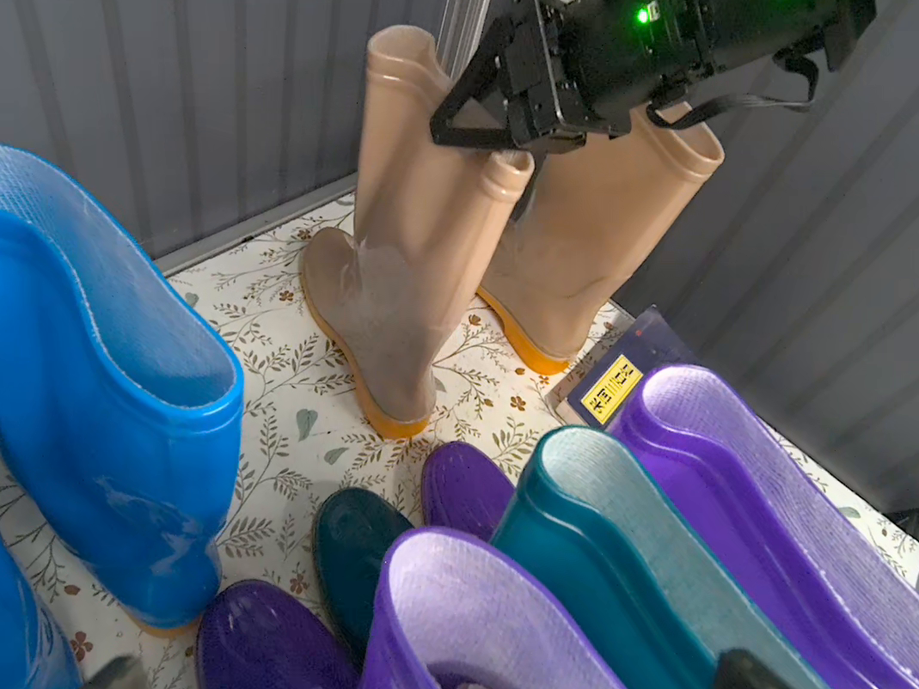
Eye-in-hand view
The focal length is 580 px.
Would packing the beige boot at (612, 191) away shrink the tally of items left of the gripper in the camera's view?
no
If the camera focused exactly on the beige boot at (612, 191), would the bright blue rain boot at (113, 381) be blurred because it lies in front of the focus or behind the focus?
in front of the focus
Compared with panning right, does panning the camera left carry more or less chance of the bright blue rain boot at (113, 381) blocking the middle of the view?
more
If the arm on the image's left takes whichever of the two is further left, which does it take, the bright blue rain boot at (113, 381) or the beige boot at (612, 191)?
the bright blue rain boot
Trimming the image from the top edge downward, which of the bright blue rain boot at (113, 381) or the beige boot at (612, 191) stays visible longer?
the bright blue rain boot
